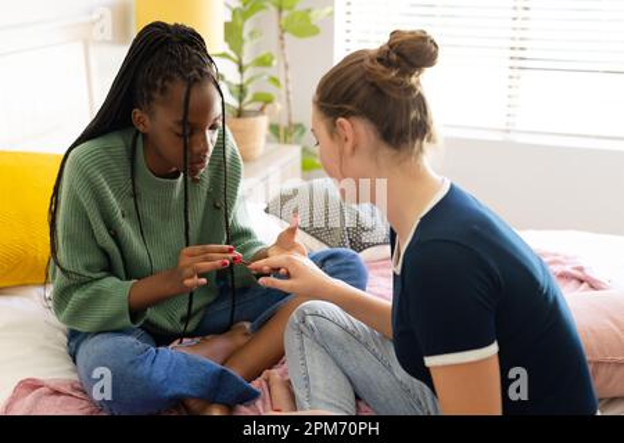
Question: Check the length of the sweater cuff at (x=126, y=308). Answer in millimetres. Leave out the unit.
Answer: 119

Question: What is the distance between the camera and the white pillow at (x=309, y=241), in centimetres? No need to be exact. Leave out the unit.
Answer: 383

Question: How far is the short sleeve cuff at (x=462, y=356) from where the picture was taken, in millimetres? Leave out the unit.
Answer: 2537

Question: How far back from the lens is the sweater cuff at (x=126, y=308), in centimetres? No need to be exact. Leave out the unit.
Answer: 308

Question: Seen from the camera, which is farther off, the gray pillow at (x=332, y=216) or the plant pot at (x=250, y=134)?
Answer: plant pot

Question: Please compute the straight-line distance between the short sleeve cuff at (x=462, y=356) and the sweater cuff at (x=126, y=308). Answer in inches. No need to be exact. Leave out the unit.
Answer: 37

